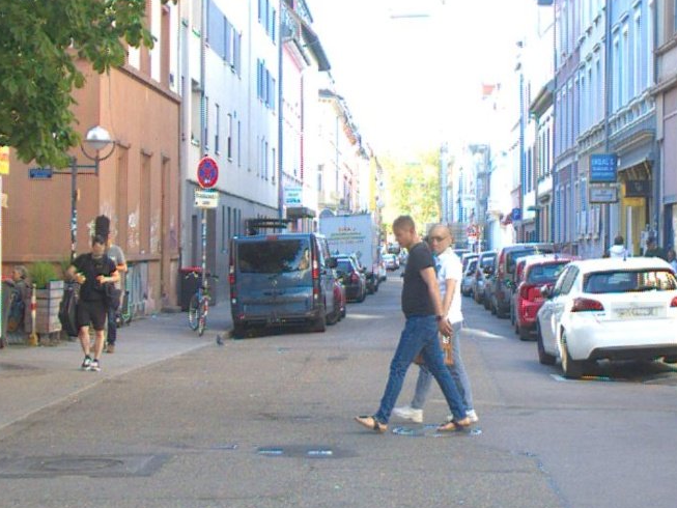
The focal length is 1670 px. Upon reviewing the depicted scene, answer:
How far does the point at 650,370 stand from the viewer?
2235 cm

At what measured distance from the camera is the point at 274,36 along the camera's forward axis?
7295 cm

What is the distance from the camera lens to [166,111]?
132ft

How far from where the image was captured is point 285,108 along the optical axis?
77501 mm

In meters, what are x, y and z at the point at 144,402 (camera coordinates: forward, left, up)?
(17.37, 1.98, -1.45)

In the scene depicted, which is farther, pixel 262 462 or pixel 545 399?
pixel 545 399

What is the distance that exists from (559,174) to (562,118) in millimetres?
3487

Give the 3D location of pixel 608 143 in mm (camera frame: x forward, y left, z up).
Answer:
(49046, -7971, 3108)

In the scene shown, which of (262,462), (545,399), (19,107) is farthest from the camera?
(19,107)

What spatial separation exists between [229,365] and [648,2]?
21.5 meters

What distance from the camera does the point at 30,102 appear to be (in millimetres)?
21456

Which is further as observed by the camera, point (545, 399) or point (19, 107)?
point (19, 107)

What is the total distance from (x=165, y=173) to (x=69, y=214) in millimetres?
8639

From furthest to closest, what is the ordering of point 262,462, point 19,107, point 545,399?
1. point 19,107
2. point 545,399
3. point 262,462

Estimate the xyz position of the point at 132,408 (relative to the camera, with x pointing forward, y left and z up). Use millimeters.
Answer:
(16576, 2016, -1453)

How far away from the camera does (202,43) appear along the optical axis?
4726 cm

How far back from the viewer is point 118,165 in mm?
34276

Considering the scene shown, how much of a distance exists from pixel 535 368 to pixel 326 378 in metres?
3.83

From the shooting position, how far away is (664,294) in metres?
21.2

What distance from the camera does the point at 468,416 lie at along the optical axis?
573 inches

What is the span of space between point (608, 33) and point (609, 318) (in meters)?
29.0

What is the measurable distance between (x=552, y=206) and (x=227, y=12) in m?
22.6
